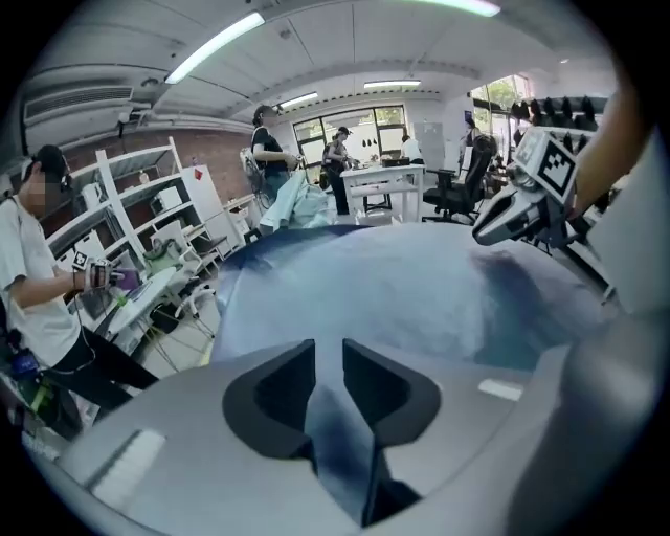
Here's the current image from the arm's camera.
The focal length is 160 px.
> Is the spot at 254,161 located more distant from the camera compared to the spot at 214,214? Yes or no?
No
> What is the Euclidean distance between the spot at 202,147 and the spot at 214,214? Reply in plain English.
The actual distance between the spot at 202,147 and the spot at 214,214 is close to 1.81 metres.
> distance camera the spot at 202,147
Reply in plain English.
From where the picture was taken, the spot at 202,147 is about 2.25 metres away.
